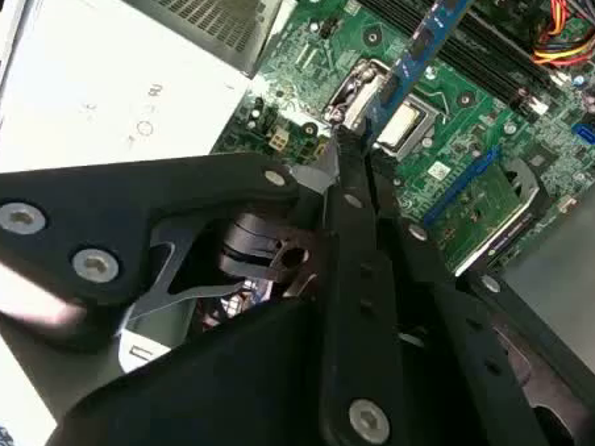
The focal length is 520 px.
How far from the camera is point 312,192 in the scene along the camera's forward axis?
0.429ft

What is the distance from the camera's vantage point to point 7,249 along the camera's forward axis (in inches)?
2.73

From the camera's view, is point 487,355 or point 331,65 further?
point 331,65

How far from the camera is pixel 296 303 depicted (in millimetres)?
89

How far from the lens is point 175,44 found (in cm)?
18.8

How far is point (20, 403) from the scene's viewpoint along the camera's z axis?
69 mm

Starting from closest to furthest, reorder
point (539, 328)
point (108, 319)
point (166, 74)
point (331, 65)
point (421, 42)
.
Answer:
point (108, 319), point (539, 328), point (421, 42), point (166, 74), point (331, 65)

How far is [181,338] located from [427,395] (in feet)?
0.67

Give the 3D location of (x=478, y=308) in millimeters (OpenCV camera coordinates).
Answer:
(35, 16, 99)

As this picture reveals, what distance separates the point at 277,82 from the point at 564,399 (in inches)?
11.08

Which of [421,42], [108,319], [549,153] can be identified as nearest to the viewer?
[108,319]

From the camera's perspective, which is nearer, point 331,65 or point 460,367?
point 460,367

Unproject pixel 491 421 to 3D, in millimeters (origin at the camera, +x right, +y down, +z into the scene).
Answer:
(27, 27, 71)

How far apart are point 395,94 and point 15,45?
0.458ft

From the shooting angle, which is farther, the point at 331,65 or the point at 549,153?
the point at 549,153

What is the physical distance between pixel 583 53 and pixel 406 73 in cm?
16.2

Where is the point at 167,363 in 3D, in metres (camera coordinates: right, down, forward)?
(-0.017, 0.018, 0.068)

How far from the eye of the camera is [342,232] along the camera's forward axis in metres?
0.11

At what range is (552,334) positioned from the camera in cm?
10.7

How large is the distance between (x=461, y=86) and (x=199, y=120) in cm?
19.9

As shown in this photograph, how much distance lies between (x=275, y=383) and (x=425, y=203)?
12.91 inches

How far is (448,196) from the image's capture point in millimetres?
368

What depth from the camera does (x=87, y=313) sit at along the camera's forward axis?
0.07 meters
